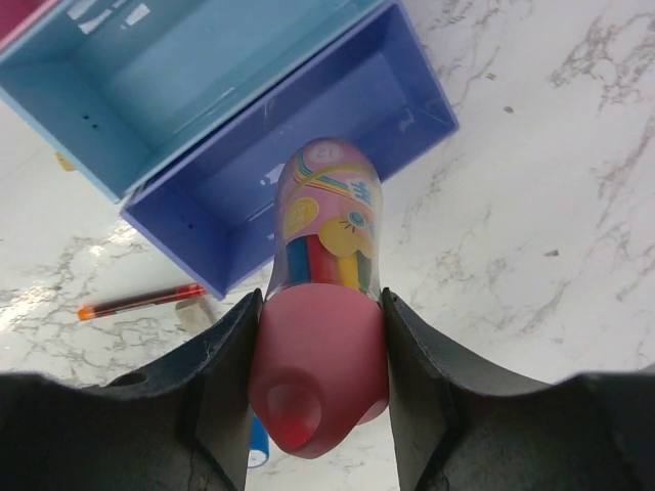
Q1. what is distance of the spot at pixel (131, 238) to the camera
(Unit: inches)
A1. About 11.3in.

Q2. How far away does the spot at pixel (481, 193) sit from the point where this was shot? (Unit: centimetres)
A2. Looks like 31.4cm.

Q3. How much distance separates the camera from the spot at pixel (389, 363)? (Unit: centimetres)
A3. That's 11.8cm.

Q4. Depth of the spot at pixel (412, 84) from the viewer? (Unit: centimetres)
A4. The depth is 23.4cm.

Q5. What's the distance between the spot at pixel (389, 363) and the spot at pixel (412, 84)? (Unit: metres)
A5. I get 0.177m.

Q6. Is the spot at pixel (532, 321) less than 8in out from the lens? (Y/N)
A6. N

